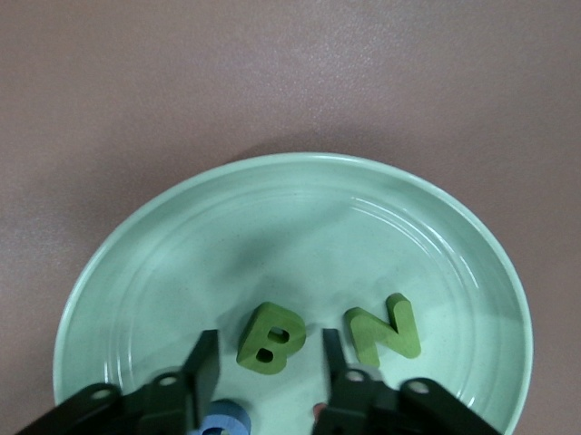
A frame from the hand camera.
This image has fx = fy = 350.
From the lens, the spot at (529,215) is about 162 millimetres away.
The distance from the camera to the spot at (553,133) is 153 millimetres.
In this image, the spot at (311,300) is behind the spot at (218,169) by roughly 41 millimetres.
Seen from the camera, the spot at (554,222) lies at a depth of 163 millimetres.
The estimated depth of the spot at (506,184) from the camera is 157 millimetres.
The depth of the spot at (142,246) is 139 millimetres.
